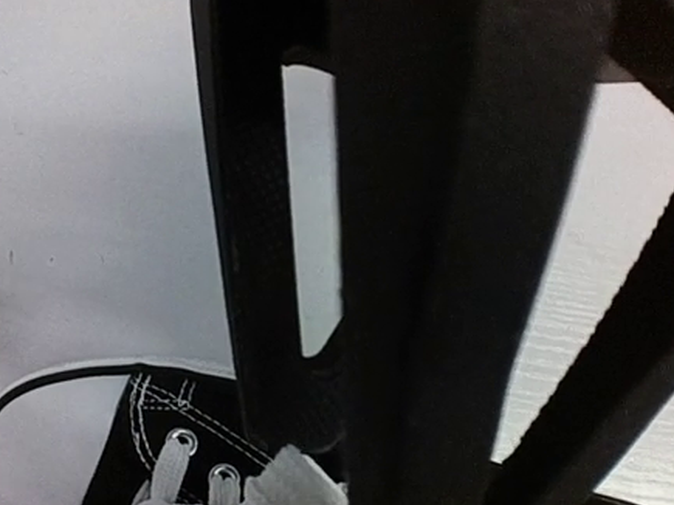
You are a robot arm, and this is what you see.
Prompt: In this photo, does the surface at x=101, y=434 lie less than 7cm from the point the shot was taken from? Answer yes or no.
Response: No

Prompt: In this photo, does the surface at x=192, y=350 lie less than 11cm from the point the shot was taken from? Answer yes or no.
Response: No

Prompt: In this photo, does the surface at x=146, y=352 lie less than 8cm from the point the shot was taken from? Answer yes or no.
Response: No

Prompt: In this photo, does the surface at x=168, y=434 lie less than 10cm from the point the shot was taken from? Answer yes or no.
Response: No

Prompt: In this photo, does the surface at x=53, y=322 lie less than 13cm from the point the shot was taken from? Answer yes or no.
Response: No

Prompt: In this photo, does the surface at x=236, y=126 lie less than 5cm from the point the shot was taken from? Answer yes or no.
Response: No

